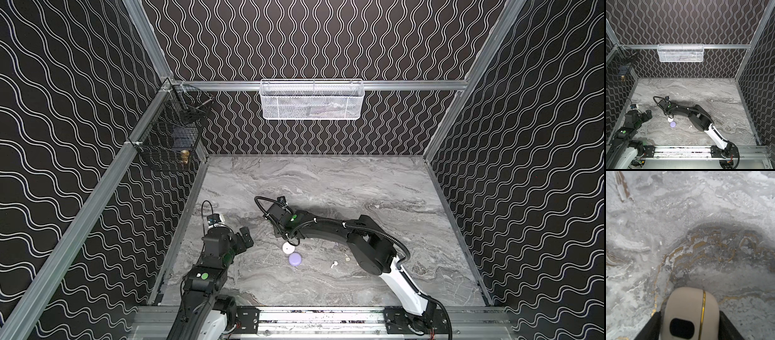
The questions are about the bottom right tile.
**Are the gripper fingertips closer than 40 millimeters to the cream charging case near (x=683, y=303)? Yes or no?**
yes

